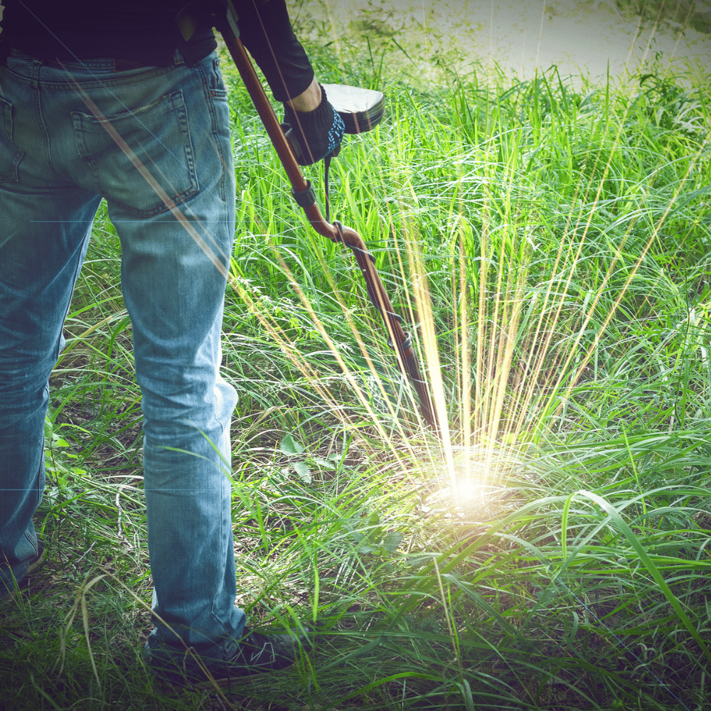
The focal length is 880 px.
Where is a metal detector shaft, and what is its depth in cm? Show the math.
Pixel: (325, 227)
Opposite edges: (222, 28), (436, 429)
Apparent size = √((436 - 222)² + (429 - 28)²) = 455 px
Actual size ≈ 84.0 cm
Depth = focal length · actual size / apparent size = 880 · 84.0 / 455 = 162.5 cm
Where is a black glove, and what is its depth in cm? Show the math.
Pixel: (315, 130)
Opposite edges: (315, 162), (318, 84)
Apparent size = √((318 - 315)² + (162 - 84)²) = 78 px
Actual size ≈ 13.3 cm
Depth = focal length · actual size / apparent size = 880 · 13.3 / 78 = 150.1 cm
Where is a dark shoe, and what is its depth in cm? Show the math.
Pixel: (245, 660)
Opposite edges: (160, 678), (309, 640)
Apparent size = √((309 - 160)² + (678 - 640)²) = 154 px
Actual size ≈ 26.6 cm
Depth = focal length · actual size / apparent size = 880 · 26.6 / 154 = 152.0 cm
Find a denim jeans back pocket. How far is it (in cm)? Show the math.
Pixel: (140, 155)
Opposite edges: (72, 118), (198, 186)
Apparent size = √((198 - 72)² + (186 - 118)²) = 143 px
Actual size ≈ 21.2 cm
Depth = focal length · actual size / apparent size = 880 · 21.2 / 143 = 130.5 cm
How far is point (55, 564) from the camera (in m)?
1.74
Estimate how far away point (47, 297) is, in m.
1.49
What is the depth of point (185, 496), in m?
1.38
